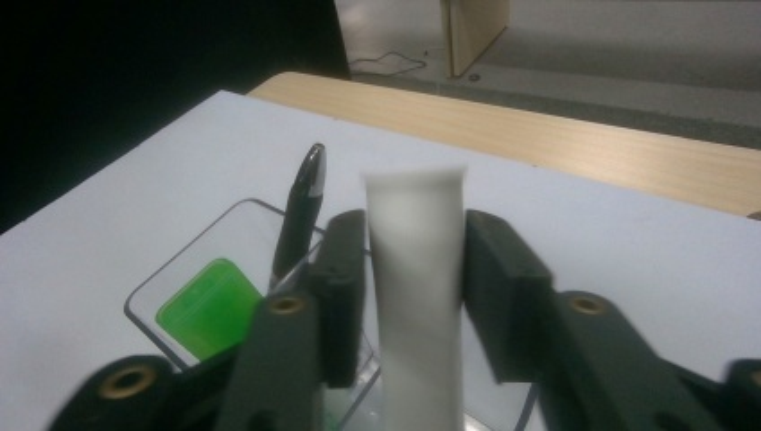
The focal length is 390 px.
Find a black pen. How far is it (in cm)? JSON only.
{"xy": [300, 211], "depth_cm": 12.9}
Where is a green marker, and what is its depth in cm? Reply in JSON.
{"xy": [209, 304], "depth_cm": 10.5}
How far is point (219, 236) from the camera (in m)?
0.158
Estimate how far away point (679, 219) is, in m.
0.235
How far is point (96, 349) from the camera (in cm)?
25.2
